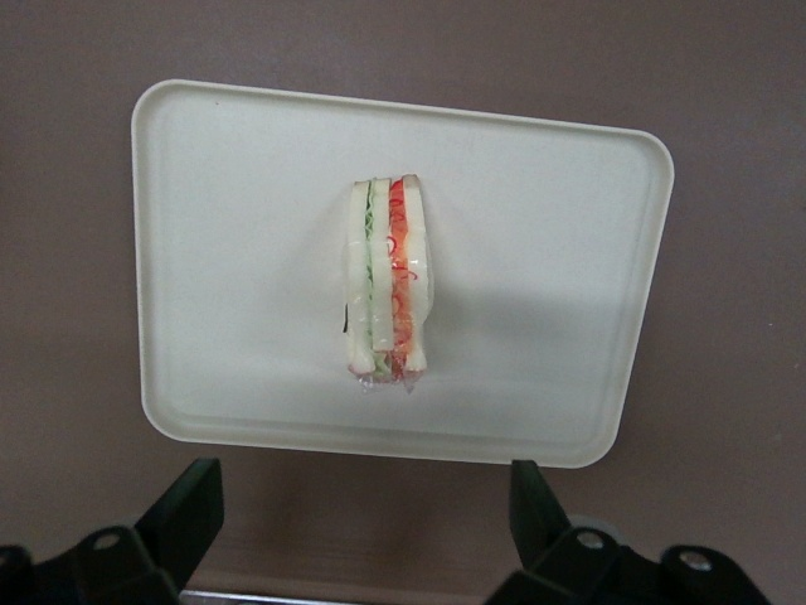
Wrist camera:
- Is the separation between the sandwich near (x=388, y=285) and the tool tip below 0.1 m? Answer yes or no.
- No.
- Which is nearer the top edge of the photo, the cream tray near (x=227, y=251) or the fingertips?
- The cream tray near (x=227, y=251).
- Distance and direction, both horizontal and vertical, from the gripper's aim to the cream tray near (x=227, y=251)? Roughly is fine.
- Left: 0.12 m / up: 0.06 m.
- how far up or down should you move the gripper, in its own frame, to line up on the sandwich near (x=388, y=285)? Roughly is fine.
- Up: 0.04 m.
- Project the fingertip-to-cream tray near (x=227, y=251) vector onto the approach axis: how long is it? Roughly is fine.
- Roughly 0.21 m.
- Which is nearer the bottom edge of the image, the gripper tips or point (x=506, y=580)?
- Point (x=506, y=580).
